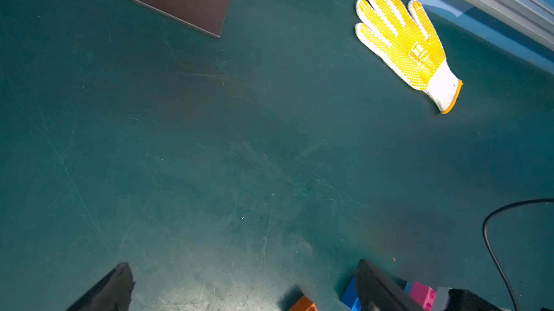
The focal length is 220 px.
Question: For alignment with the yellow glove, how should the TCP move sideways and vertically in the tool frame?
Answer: Move 246 millimetres right and 56 millimetres up to align with the yellow glove.

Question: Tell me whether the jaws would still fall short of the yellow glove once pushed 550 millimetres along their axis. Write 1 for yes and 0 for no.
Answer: 0

